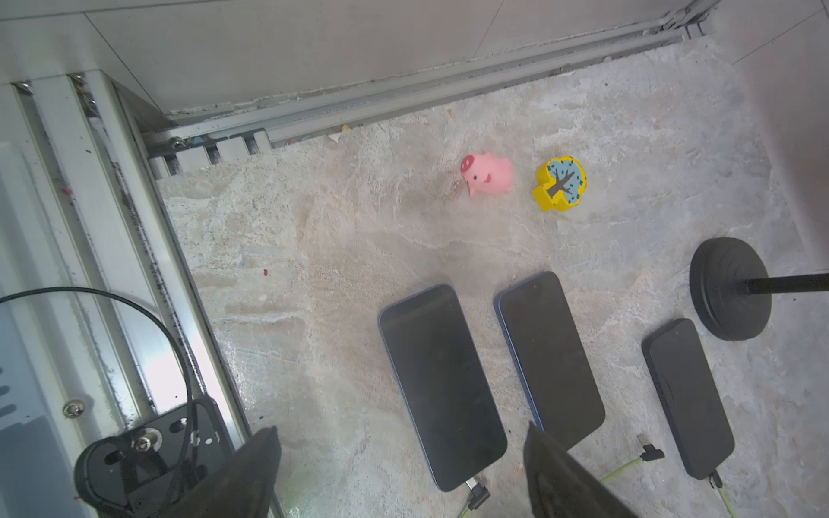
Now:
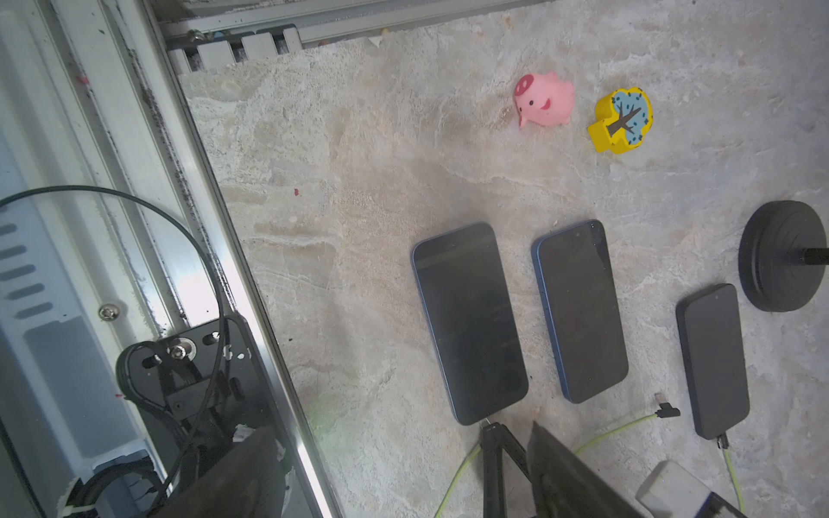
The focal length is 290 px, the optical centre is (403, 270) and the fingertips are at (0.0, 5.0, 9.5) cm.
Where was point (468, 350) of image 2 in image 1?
[441, 410]
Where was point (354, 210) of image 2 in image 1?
[321, 283]
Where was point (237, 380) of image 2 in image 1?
[205, 468]
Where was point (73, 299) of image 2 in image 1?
[38, 398]
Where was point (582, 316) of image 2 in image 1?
[551, 364]
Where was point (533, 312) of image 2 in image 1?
[503, 364]
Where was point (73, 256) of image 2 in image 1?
[43, 355]
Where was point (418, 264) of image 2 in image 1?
[384, 329]
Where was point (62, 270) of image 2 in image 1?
[30, 370]
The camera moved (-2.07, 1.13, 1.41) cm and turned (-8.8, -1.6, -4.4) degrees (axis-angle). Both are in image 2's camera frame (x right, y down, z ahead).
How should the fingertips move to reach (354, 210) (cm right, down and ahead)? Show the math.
Same point in image 1: (321, 283)
Lens distortion: small
Without the rotation = (321, 283) rotated by (8.8, 1.6, 4.4) degrees = (330, 232)
Disparity in x = 330 - 354 = -24 px
Pixels from centre = 330 - 403 = -73 px
Depth = (focal length * move right - pixels from centre * move ahead) / disparity = (290 * (-2.07) - (-73) * 1.41) / (-24) = (-600.3 - (-102.93)) / (-24) = -497.37 / (-24) = 20.7 cm
Right of the camera: about -3.5 cm
Down from the camera: about -4.1 cm
From the fingertips = (right, down, depth) - fingertips = (-3.5, -4.1, 20.7) - (0.0, 5.0, 9.5) = (-3.5, -9.1, 11.2) cm
Between the fingers? no
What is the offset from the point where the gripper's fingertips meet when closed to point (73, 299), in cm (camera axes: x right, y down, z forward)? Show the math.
Same point in image 1: (38, 398)
Lens distortion: small, but non-square pixels can throw off triangulation
Depth: about 16.7 cm
Right of the camera: about -19.1 cm
Down from the camera: about 1.5 cm
From the fingertips = (right, down, depth) - fingertips = (-19.1, 1.5, 16.7) - (0.0, 5.0, 9.5) = (-19.1, -3.5, 7.2) cm
Between the fingers? no
